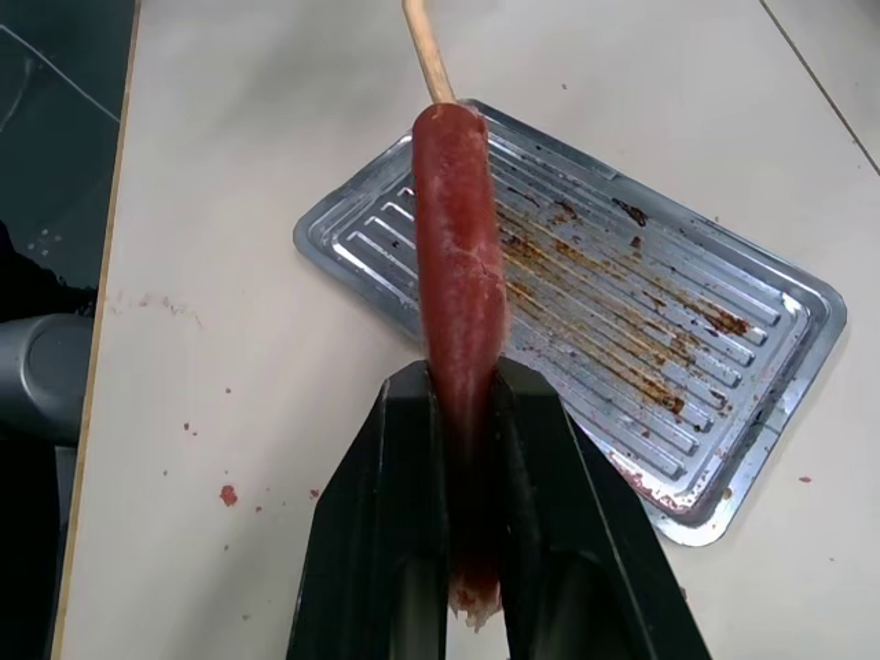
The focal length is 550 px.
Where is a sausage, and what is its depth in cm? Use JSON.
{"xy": [462, 303], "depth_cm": 8.8}
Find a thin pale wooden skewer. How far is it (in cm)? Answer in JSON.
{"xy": [422, 28], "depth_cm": 12.3}
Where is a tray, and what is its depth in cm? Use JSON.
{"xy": [682, 343], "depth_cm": 23.5}
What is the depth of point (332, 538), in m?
0.063
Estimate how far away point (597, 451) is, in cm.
7.0
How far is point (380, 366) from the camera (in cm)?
24.0
